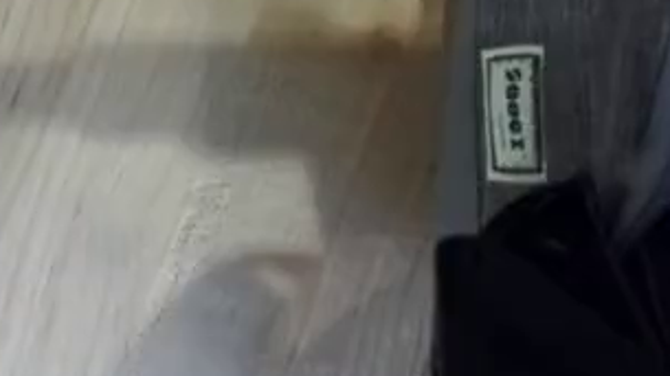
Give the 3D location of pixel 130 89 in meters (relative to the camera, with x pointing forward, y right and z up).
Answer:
(0.249, -0.061, 0.030)

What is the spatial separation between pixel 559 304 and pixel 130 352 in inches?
5.78

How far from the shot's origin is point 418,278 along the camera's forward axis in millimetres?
255

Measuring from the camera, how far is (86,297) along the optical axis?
0.25 metres

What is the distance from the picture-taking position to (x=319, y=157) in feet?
0.83

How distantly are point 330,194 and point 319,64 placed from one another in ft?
0.14

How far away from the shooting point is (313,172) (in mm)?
253

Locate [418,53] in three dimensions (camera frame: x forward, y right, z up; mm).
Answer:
(257, 27, 44)

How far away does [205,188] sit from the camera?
250mm

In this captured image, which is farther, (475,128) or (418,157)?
(418,157)

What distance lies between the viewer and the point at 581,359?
0.432 ft

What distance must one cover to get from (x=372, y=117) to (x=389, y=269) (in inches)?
1.91

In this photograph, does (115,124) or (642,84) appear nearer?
(642,84)

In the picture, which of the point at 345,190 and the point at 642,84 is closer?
the point at 642,84

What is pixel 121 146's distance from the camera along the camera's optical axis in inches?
9.78

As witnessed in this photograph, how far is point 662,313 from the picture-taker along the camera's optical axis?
0.15m

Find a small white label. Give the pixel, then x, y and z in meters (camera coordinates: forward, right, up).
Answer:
(512,113), at (0.202, 0.046, 0.019)
